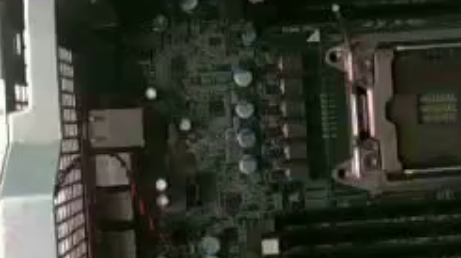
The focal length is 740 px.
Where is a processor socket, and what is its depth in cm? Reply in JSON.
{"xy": [437, 98], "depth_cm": 35.4}
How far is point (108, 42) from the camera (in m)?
0.354
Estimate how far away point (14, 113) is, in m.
0.221
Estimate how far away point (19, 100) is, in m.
0.223
